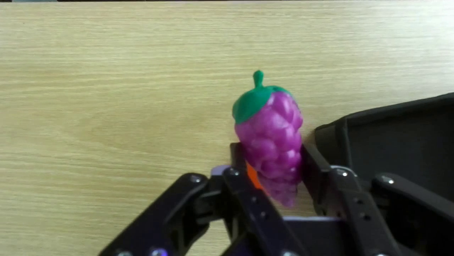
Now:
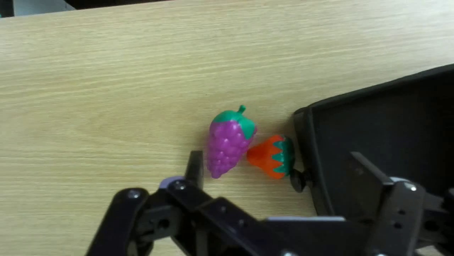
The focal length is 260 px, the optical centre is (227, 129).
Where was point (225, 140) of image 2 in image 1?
moved
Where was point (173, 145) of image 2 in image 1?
[176, 157]
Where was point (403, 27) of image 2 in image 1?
[430, 49]
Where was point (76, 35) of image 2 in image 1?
[78, 27]
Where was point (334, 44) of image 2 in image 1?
[359, 60]
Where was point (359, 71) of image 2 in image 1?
[384, 90]
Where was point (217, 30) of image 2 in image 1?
[234, 35]
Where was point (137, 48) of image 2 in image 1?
[145, 47]
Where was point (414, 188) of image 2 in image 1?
on the gripper
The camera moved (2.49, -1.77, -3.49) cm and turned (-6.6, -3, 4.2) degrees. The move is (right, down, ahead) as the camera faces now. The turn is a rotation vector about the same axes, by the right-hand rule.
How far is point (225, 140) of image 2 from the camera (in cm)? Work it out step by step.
Same point in image 1: it moved, so can't triangulate
Depth by eye ≈ 24.1 cm
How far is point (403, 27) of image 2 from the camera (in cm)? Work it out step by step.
Same point in image 1: (430, 49)
Lens distortion: small
Corrected for the turn = (430, 49) rotated by (6.6, 3, -4.2) degrees = (455, -7)
Parallax in x = 455 − 403 = 52 px
Pixels from centre = 455 − 227 = 228 px
Depth = (focal length × move right − pixels from centre × move ahead) ÷ parallax = (260 × 2.49 − 228 × (-3.49)) ÷ 52 = (647.4 − (-795.72)) ÷ 52 = 1443.12 ÷ 52 = 27.8 cm
